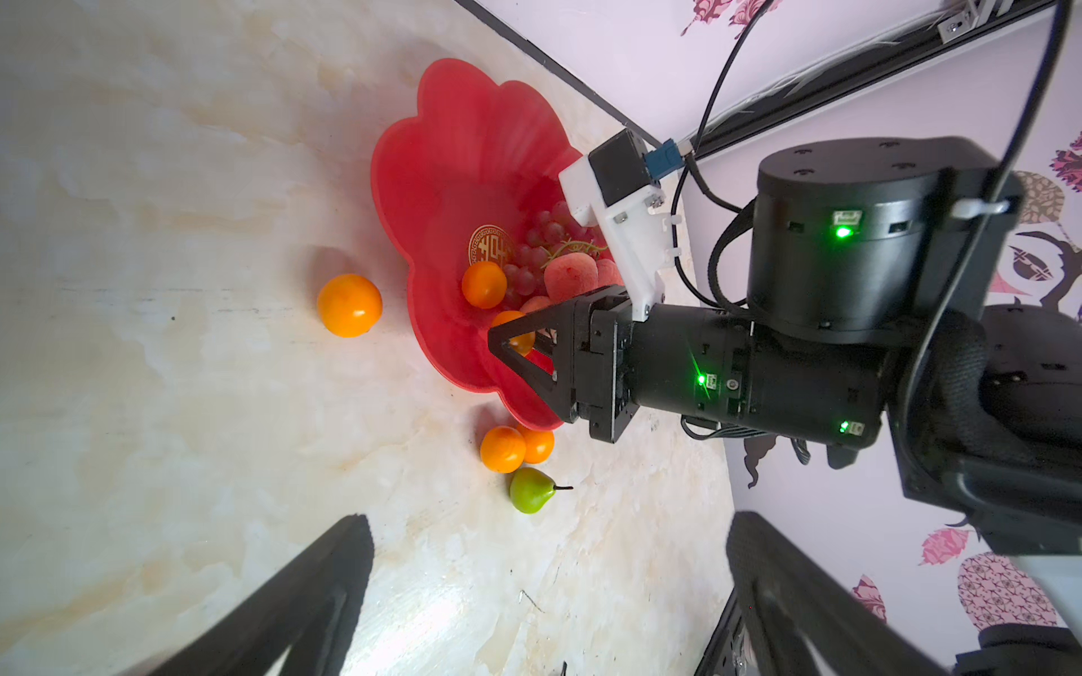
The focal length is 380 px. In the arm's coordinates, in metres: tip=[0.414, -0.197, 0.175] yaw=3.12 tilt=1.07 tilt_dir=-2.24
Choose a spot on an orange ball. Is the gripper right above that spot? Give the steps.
Orange ball: pixel (351, 301)
Spot straight below the gripper: (310, 495)
Offset right in the picture ≈ -0.006 m (measured in the arm's xy plane; from this camera angle, the point appears right of the landing spot)
Offset up in the picture ≈ 0.091 m
Picture right, in the arm's axes = (cos(yaw), sin(yaw)) = (cos(3.12), sin(3.12)) = (-1.000, 0.022)
Picture up, in the arm's axes = (-sin(yaw), cos(yaw)) = (-0.022, -1.000)
Move = offset right · picture right + offset up · picture up = -0.006 · (-1.000, 0.022) + 0.091 · (-0.022, -1.000) = (0.004, -0.091) m
Goal = tip + move = (0.414, -0.197) + (0.004, -0.091) = (0.418, -0.288) m
Length of the move = √(0.004² + (-0.091)²) = 0.091 m
Lined up (within 0.02 m)? 0.091 ≥ 0.02, so no
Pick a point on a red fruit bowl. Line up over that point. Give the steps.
Red fruit bowl: pixel (468, 165)
Spot straight below the gripper: (310, 495)
Offset right in the picture ≈ 0.070 m
Offset up in the picture ≈ 0.225 m
Picture right, in the arm's axes = (cos(yaw), sin(yaw)) = (cos(3.12), sin(3.12)) = (-1.000, 0.022)
Picture up, in the arm's axes = (-sin(yaw), cos(yaw)) = (-0.022, -1.000)
Move = offset right · picture right + offset up · picture up = 0.070 · (-1.000, 0.022) + 0.225 · (-0.022, -1.000) = (-0.075, -0.223) m
Goal = tip + move = (0.414, -0.197) + (-0.075, -0.223) = (0.339, -0.420) m
Length of the move = √((-0.075)² + (-0.223)²) = 0.235 m
Lined up to begin with (within 0.02 m)? 0.235 ≥ 0.02, so no
